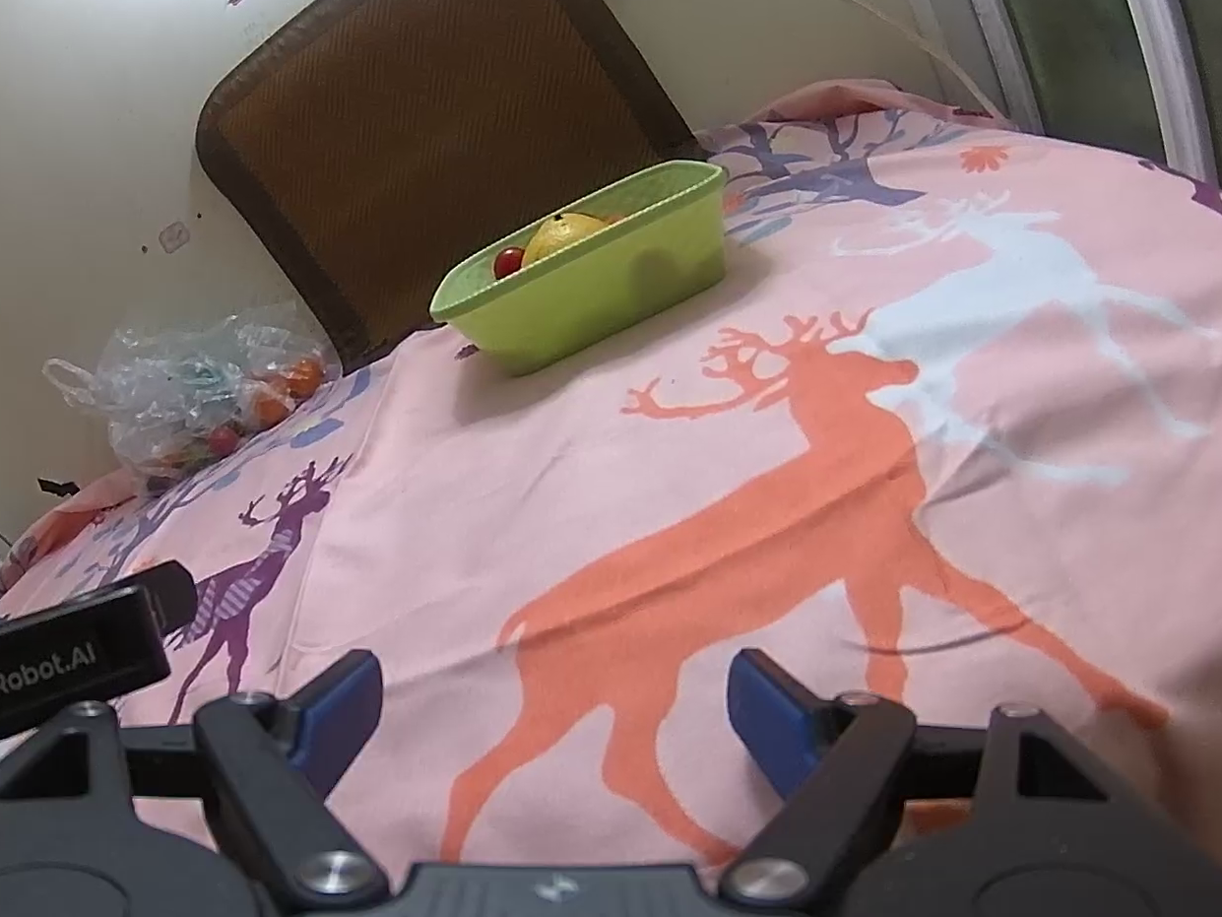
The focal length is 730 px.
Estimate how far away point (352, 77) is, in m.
0.56
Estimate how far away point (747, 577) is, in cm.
19.4
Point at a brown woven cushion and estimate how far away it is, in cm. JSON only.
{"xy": [461, 86], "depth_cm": 56.5}
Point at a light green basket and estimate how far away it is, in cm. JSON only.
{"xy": [625, 273], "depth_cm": 35.2}
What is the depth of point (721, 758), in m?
0.15
